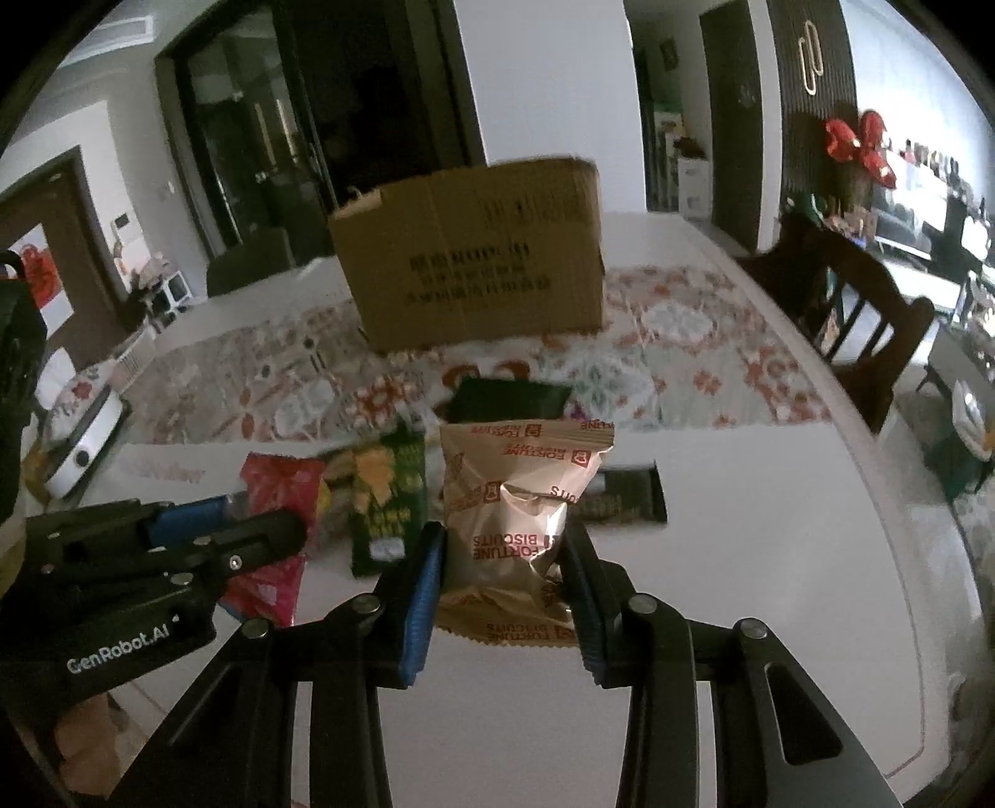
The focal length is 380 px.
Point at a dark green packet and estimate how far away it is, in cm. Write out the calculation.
Pixel: (510, 398)
Edges: (449, 400), (568, 400)
Size in the image = 568 - 449 = 119 px
True size: about 8.9 cm
Depth = focal length * true size / size in the image = 380 * 8.9 / 119 = 28.4 cm
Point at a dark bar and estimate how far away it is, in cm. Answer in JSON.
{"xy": [629, 495], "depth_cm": 20.5}
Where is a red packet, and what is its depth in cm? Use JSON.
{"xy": [280, 491], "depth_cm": 14.5}
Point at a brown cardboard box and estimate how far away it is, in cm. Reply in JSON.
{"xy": [479, 255], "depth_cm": 29.4}
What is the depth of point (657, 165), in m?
2.79
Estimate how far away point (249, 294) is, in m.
0.73
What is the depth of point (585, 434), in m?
0.13
